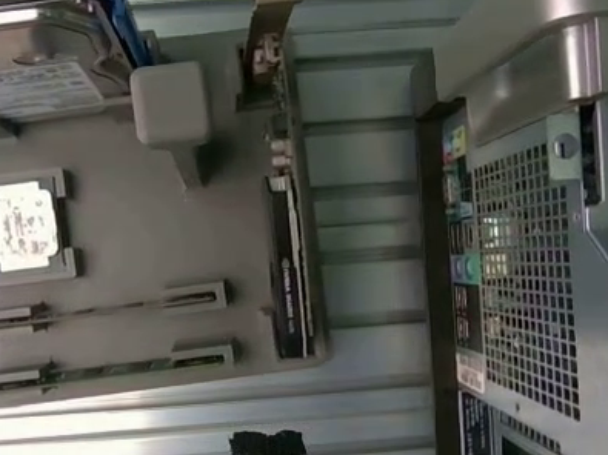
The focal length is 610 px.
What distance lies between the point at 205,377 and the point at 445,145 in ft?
0.635

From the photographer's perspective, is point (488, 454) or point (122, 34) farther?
point (488, 454)

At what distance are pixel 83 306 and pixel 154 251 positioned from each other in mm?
54

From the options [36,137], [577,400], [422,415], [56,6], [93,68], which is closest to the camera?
[56,6]

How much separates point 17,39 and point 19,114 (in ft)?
0.354

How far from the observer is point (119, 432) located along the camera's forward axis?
13.93 inches

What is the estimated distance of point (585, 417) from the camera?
0.777 feet

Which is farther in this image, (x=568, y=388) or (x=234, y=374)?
(x=234, y=374)

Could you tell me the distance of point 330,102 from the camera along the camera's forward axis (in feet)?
1.251

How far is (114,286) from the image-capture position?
34.9 centimetres

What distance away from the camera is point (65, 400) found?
1.153 feet

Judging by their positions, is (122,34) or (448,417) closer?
(122,34)

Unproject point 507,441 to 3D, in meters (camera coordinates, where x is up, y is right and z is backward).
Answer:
(-0.122, 0.114, -0.348)

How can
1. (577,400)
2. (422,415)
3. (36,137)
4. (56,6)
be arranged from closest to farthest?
1. (56,6)
2. (577,400)
3. (36,137)
4. (422,415)

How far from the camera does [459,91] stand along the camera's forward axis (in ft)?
1.032

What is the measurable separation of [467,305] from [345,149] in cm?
11.7

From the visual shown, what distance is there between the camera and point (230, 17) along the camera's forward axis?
37.7 cm

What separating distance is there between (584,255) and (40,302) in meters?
0.282

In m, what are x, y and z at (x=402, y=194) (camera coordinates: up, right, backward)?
(0.020, 0.059, -0.382)

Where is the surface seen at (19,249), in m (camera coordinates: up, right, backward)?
(-0.012, -0.163, -0.332)

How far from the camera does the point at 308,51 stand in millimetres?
382

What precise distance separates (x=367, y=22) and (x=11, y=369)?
30.1 centimetres

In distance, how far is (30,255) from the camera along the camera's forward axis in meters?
0.333
